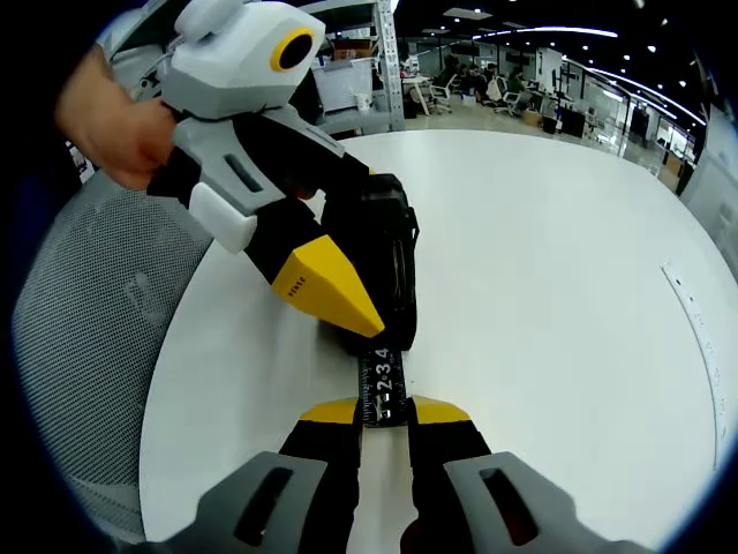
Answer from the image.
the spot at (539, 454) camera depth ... 9.1 cm
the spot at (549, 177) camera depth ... 28.0 cm
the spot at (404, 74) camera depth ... 306.0 cm
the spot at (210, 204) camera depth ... 7.4 cm
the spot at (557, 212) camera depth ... 22.2 cm
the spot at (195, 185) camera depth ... 7.3 cm
